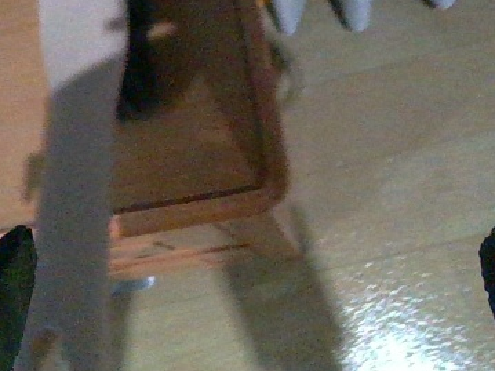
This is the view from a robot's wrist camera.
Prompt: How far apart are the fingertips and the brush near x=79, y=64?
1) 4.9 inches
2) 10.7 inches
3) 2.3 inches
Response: 1)

